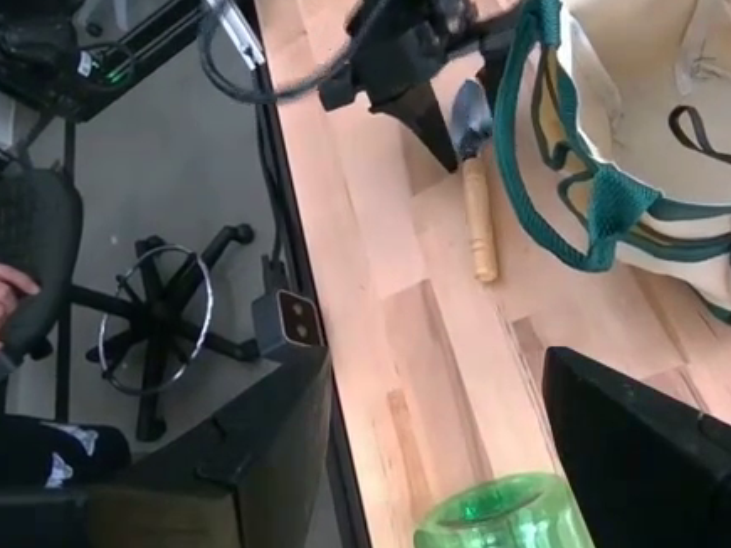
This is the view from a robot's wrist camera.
[INFO] camera-to-pixel <627, 478> distance (meters): 0.073
[INFO] pixel <466, 308> distance to camera (meters): 0.382
[INFO] camera range to pixel <106, 168> (meters): 2.320
[INFO] pixel <469, 163> depth (from camera) (meters): 0.405
[INFO] pixel <563, 446> depth from viewpoint (meters): 0.094
[INFO] depth difference (pixel <545, 498> farther than pixel <157, 542>) (meters): 0.235
[INFO] true distance pixel <545, 498> to pixel <466, 308> (meters): 0.141
